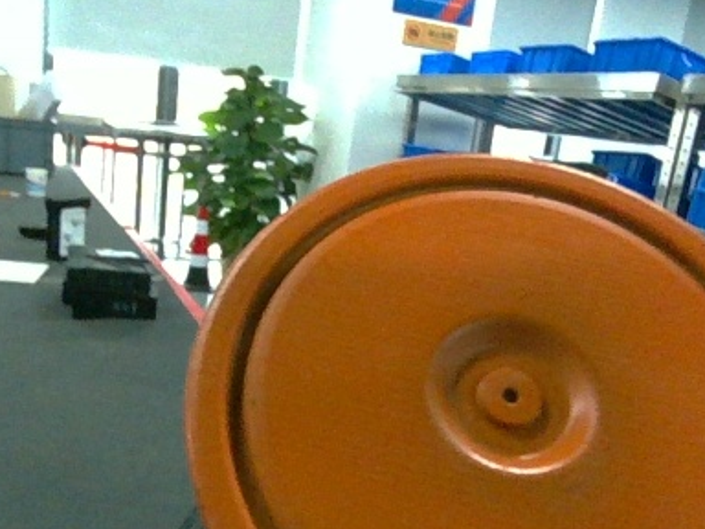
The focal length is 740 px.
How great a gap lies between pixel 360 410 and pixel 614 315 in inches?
0.93

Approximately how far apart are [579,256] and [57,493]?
2.262 feet

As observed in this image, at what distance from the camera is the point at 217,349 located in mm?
65

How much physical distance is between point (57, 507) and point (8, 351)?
42.5cm

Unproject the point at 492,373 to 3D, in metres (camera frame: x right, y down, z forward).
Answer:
(0.012, 0.010, 0.065)

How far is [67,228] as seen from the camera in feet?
5.032

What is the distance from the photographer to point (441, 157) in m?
0.068

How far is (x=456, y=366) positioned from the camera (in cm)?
6.6

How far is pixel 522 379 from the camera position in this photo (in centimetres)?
6.5

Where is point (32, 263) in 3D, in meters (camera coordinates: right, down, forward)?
(-0.652, -0.002, 1.476)

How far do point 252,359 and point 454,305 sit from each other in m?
0.018

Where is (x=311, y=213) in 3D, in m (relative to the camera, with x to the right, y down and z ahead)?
(-0.004, -0.004, 0.067)

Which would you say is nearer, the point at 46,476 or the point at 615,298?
the point at 615,298

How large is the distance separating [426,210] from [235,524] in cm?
3.3

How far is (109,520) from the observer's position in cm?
62.1

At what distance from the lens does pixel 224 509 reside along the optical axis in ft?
0.212

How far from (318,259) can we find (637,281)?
0.091 ft

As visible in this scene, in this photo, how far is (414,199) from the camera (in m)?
0.067

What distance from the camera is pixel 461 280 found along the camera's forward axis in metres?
0.066
